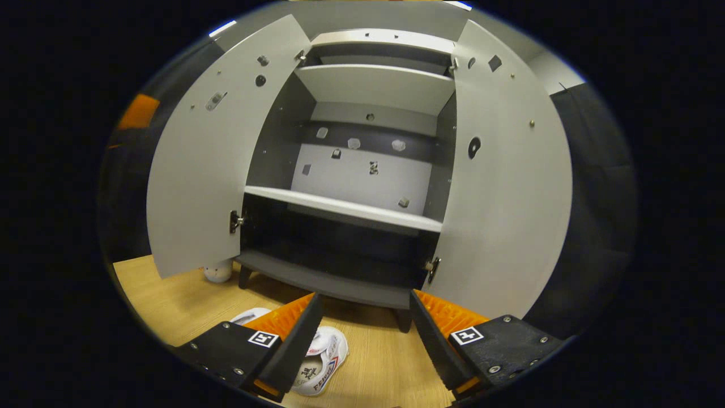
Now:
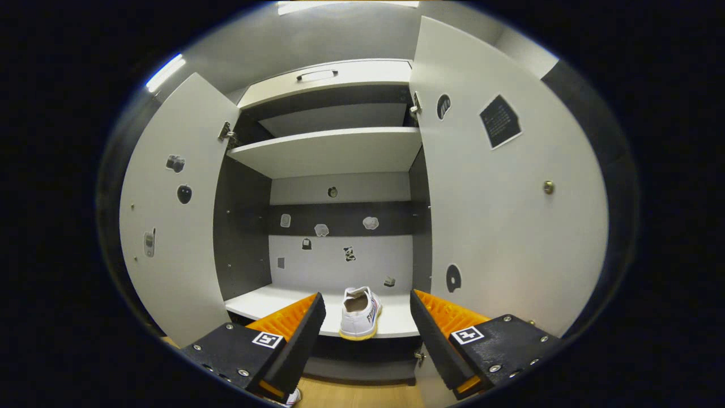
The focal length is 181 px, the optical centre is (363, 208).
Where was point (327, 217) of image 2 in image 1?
[361, 134]
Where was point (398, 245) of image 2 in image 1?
[418, 170]
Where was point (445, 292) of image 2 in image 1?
[464, 165]
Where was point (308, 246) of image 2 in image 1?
[337, 155]
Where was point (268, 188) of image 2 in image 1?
[312, 108]
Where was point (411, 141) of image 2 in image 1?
[446, 88]
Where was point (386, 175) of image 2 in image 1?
[417, 115]
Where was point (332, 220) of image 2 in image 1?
[365, 137]
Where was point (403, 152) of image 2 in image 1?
[437, 96]
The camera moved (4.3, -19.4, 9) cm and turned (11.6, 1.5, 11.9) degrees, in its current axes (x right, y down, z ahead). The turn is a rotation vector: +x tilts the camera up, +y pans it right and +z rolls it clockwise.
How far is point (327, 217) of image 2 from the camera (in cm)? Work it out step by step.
Same point in image 1: (361, 134)
Lens distortion: too large to triangulate
Estimated depth ≈ 57.3 cm
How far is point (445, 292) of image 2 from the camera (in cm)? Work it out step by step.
Same point in image 1: (464, 165)
Lens distortion: too large to triangulate
Estimated depth ≈ 20.5 cm
